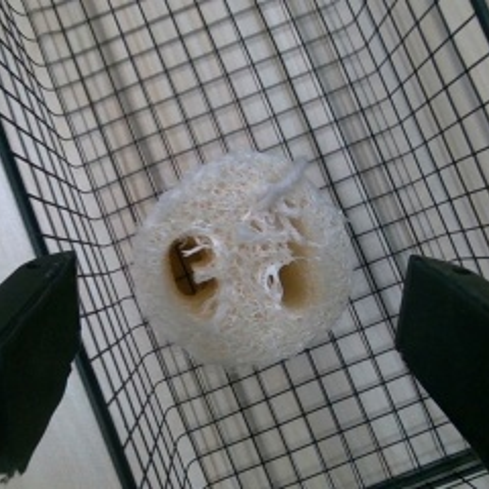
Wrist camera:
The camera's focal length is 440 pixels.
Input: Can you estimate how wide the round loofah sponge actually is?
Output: 2.3 inches.
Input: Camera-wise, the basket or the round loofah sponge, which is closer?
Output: The round loofah sponge.
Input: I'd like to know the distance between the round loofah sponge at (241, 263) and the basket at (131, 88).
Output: 4.9 inches.
